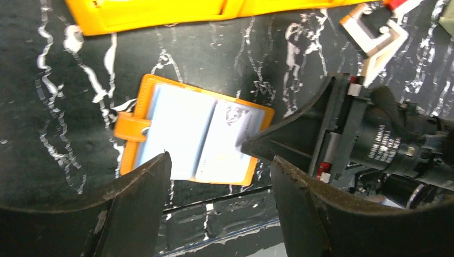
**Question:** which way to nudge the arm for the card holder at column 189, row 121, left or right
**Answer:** Left.

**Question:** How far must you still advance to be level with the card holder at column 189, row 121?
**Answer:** 72 millimetres.

